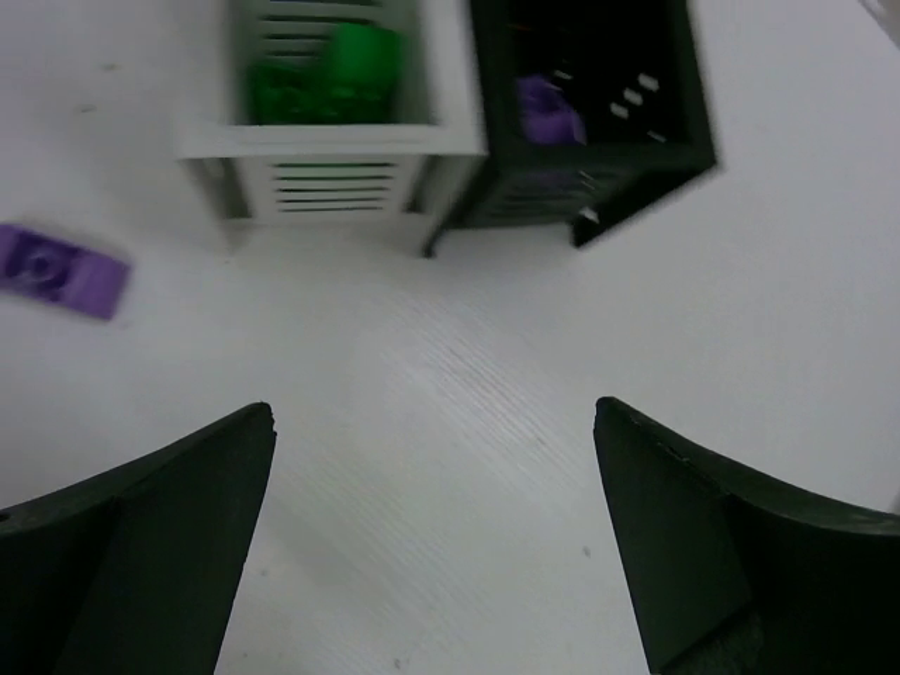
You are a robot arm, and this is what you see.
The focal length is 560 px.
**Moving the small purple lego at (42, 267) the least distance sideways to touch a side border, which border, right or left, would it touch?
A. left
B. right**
A.

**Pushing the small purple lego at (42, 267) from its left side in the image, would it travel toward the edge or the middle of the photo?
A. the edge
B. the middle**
B.

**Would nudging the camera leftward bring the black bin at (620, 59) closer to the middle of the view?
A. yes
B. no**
B.

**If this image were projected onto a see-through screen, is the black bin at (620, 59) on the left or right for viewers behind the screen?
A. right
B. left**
B.

